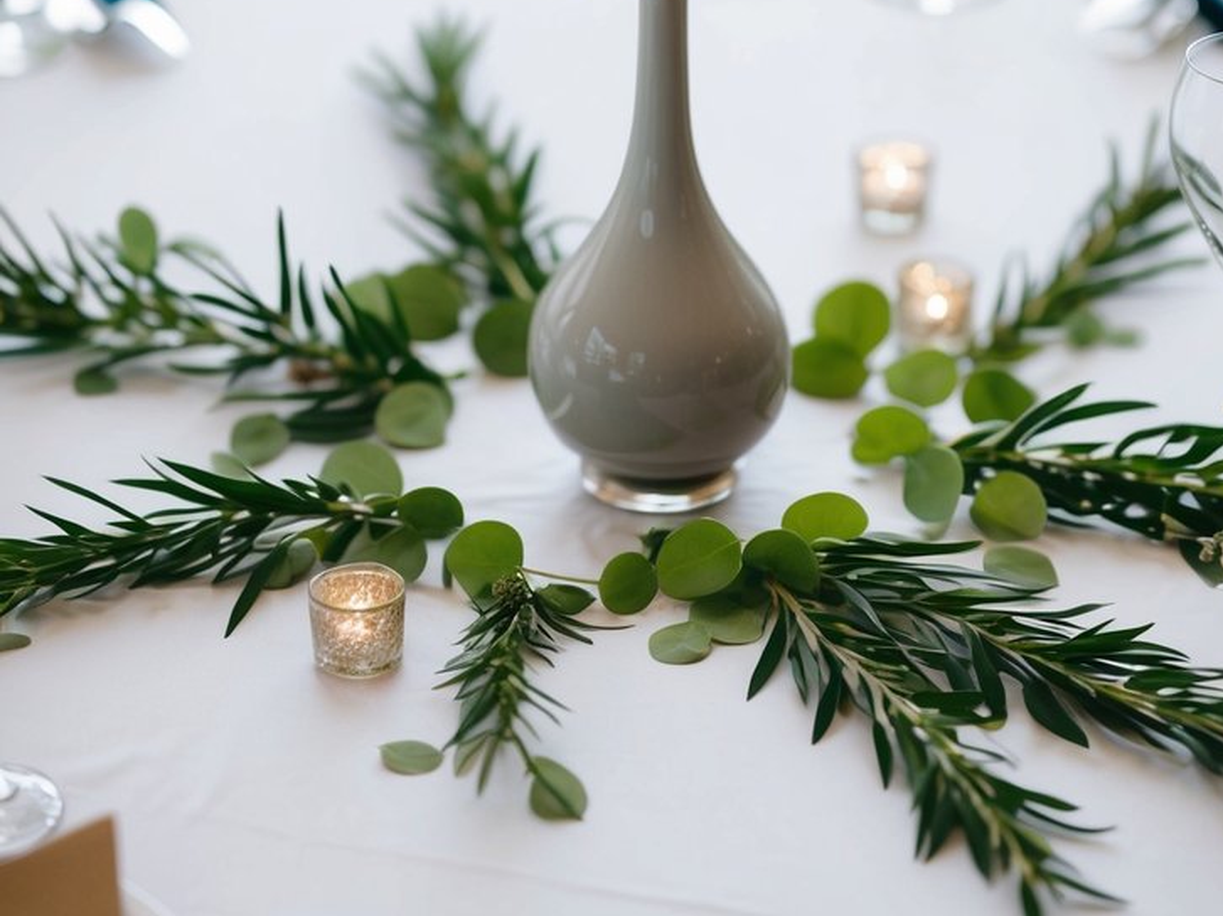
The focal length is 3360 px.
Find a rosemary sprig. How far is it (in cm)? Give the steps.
Position in the image: (465, 170)
Edges: (416, 32), (516, 298)
Size in pixels = √((516 − 416)² + (298 − 32)²) = 284 px
Actual size ≈ 11.8 cm
Depth = focal length × actual size / size in pixels = 3360 × 11.8 / 284 = 139.6 cm
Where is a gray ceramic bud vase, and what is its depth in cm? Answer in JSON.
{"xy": [661, 314], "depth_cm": 117.6}
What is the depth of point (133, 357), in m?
1.288
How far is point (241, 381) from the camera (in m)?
1.285
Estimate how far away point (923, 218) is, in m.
1.401
